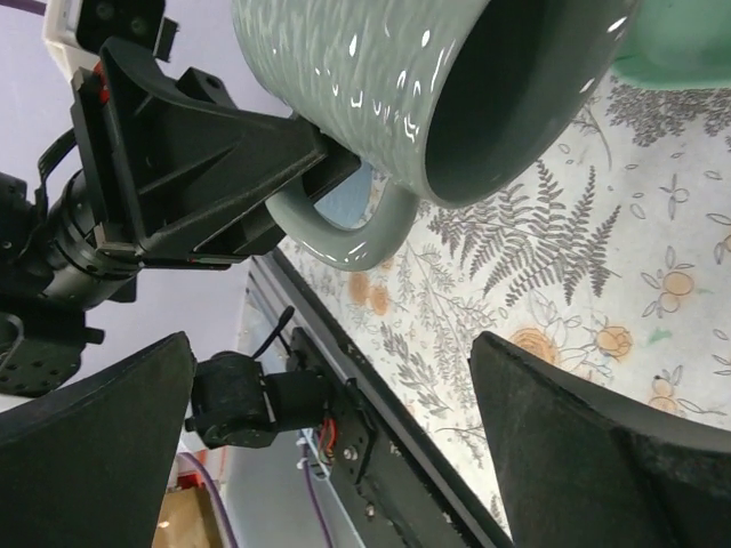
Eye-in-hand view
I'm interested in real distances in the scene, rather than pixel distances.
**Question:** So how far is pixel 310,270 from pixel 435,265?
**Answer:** approx. 234 millimeters

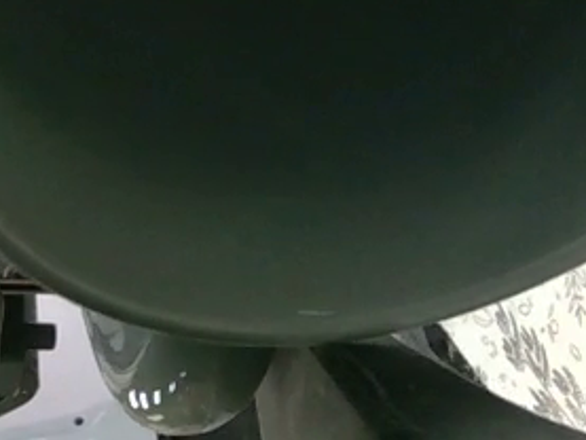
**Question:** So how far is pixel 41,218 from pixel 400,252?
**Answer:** approx. 39 millimeters

